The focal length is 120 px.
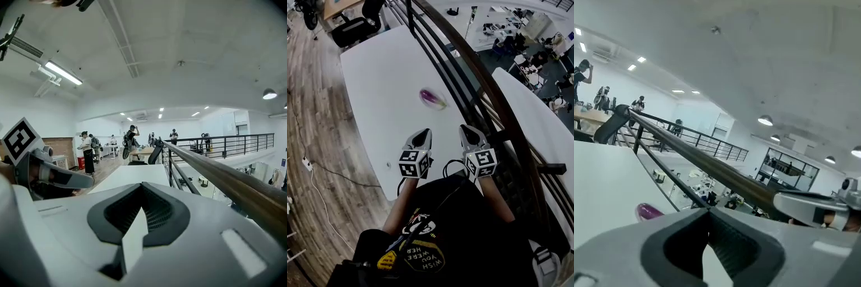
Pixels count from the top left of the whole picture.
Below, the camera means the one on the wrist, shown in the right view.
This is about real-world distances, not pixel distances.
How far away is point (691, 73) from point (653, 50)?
71.3cm

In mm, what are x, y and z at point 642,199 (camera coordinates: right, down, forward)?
(-211, 156, 272)

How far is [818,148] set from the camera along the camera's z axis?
3724 millimetres

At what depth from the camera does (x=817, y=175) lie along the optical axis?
3.944 meters

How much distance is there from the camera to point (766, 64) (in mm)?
1770

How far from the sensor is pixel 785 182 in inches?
172.21

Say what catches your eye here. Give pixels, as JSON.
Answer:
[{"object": "eggplant", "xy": [649, 210]}]

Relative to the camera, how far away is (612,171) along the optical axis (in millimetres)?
317

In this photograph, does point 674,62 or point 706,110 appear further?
point 706,110

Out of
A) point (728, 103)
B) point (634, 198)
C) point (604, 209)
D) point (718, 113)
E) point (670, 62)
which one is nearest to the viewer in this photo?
point (604, 209)

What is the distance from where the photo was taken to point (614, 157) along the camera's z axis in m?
0.399

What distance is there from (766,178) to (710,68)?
4.364m

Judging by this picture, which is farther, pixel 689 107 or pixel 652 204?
pixel 689 107

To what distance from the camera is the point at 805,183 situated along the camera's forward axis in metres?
4.147

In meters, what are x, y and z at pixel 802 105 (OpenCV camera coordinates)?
(1.975, -0.905, 2.421)

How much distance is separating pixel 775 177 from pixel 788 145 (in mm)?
1403

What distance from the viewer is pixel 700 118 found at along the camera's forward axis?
165.46 inches

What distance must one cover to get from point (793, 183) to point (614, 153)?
5.518 metres
